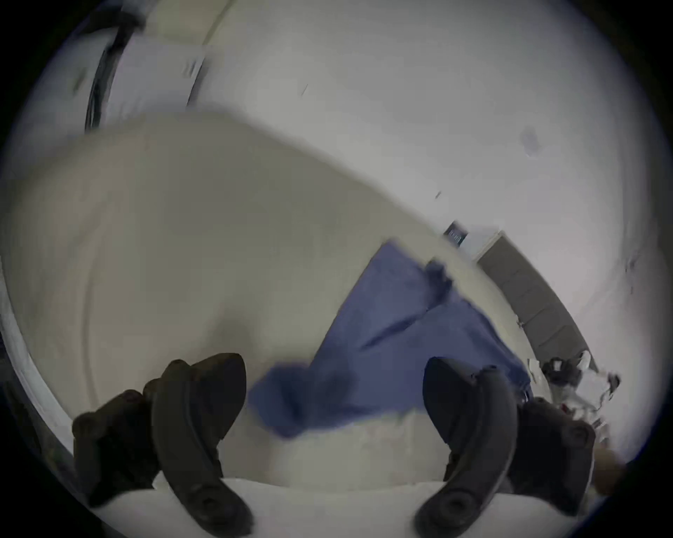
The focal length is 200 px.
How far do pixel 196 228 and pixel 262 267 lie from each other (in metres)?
0.12

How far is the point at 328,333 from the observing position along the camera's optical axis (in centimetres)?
23.8

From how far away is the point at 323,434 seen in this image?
0.492ft

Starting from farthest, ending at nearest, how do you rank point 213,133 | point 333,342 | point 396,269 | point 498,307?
point 498,307 > point 213,133 > point 396,269 > point 333,342

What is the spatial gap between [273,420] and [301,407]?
0.03 m

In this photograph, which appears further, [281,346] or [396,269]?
[396,269]

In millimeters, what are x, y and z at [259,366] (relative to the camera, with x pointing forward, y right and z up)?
(171, -76, -94)

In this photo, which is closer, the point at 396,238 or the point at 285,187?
the point at 285,187

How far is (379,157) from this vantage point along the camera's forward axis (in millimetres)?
962

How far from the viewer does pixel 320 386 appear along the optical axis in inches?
7.32

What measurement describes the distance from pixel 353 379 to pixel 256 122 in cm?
122.3

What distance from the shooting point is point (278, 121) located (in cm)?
84.7

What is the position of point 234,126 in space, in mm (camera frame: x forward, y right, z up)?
(721, -500, 698)

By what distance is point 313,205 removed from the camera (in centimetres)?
46.5

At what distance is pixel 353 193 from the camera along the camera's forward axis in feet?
2.43

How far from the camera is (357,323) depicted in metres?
0.27

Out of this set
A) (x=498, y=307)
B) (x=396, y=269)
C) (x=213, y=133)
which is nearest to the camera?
(x=396, y=269)

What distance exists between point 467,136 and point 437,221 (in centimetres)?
58.7

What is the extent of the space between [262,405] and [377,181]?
3.747ft

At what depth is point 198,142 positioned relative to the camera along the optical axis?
41.6 cm

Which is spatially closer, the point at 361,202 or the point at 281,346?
the point at 281,346

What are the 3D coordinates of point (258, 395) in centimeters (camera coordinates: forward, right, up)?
(14.9, -7.2, -11.5)

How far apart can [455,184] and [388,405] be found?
4.118ft
